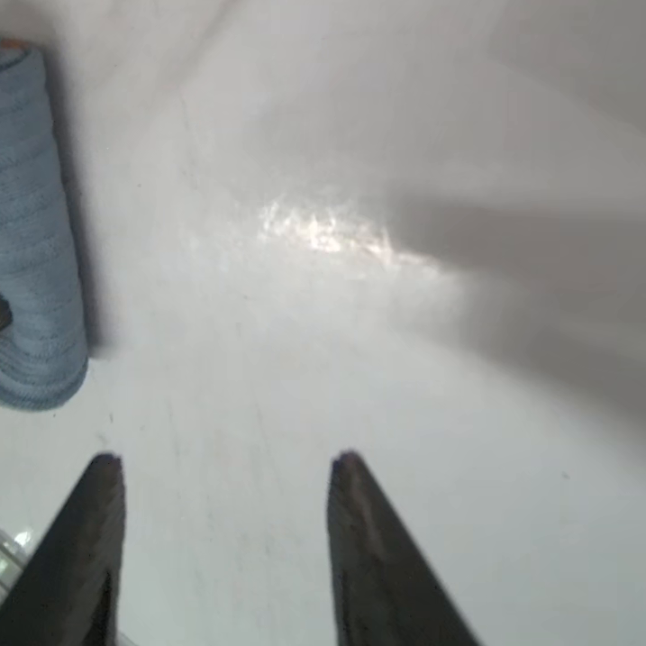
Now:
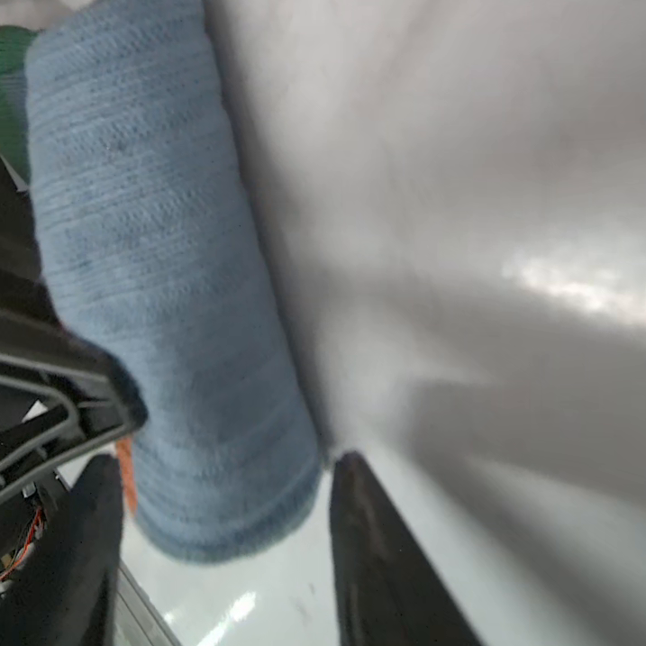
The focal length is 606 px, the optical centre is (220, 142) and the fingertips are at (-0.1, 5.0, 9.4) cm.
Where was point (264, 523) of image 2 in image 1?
[70, 386]
